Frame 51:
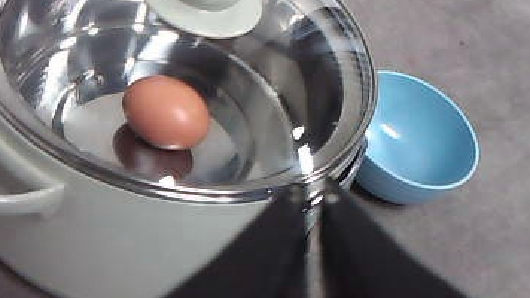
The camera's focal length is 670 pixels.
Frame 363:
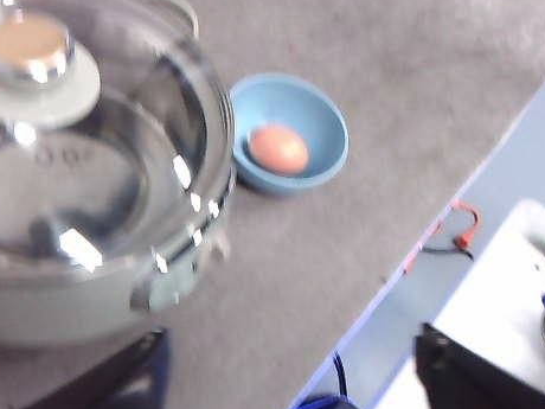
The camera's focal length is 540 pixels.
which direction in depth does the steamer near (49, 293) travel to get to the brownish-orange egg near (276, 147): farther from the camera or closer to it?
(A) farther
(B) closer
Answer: (A)
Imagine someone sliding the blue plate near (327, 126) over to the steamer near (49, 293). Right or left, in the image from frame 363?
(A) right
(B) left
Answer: (B)
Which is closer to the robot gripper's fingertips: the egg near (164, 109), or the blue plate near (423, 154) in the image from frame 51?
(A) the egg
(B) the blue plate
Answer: (A)
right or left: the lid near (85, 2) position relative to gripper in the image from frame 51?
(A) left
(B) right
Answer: (A)
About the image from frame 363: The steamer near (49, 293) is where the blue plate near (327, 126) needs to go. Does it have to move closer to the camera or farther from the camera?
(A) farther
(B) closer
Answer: (B)
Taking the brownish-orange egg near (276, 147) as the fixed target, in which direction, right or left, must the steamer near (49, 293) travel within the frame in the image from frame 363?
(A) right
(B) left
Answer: (A)
